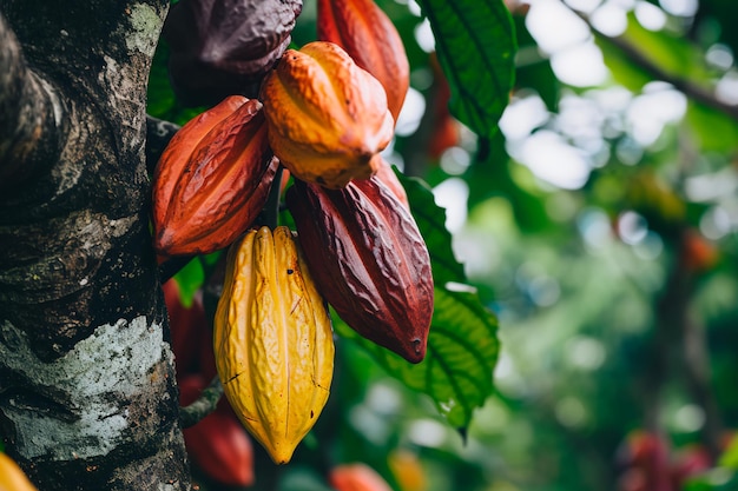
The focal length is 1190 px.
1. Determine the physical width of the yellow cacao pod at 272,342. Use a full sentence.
Edge to edge, the yellow cacao pod at 272,342 spans 0.074 meters.
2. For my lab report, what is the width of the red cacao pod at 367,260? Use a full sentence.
The physical width of the red cacao pod at 367,260 comes out to 0.075 meters.
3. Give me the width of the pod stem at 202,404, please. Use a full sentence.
To fit around the pod stem at 202,404, the fingers should spread 0.014 meters.
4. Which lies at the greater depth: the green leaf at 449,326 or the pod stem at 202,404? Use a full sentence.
Between the green leaf at 449,326 and the pod stem at 202,404, the object deeper in the scene is the green leaf.
